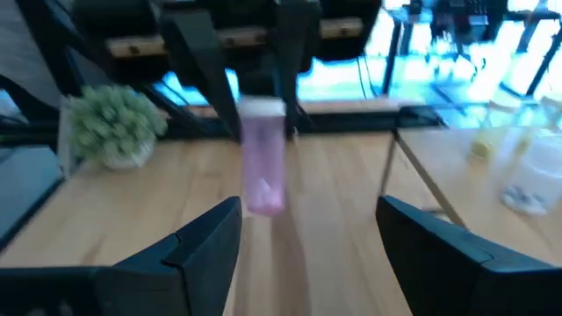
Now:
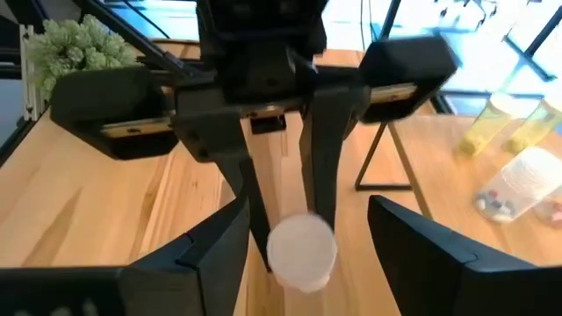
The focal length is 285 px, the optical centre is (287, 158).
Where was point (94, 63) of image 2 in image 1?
[123, 118]
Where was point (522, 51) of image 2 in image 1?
[521, 95]
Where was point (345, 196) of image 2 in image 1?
[367, 225]
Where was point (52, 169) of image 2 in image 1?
[78, 220]
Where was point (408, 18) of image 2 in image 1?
[404, 78]
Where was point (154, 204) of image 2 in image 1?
hidden
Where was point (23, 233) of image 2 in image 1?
hidden
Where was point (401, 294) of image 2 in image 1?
on the gripper
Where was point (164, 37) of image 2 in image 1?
[183, 102]
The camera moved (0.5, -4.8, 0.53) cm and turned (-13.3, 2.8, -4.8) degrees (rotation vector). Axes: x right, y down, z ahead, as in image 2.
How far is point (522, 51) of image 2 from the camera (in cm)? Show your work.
Same point in image 1: (521, 95)
Lens distortion: small
Corrected for the turn = (521, 95) rotated by (13.3, -2.8, 4.8) degrees = (522, 45)
Parallax in y = 45 − 51 = -6 px, too small to triangulate
Depth by eye ≈ 270.0 cm
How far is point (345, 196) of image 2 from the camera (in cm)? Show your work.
Same point in image 1: (367, 225)
Lens distortion: small
Corrected for the turn = (367, 225) rotated by (13.3, -2.8, 4.8) degrees = (347, 163)
Parallax in y = 163 − 196 = -33 px
Pixels from centre = 163 − 158 = 5 px
Depth = (focal length × move down − pixels from centre × move ahead) ÷ parallax = (285 × (-4.8) − 5 × 0.53) ÷ (-33) = (-1368 − 2.65) ÷ (-33) = -1370.65 ÷ (-33) = 41.5 cm
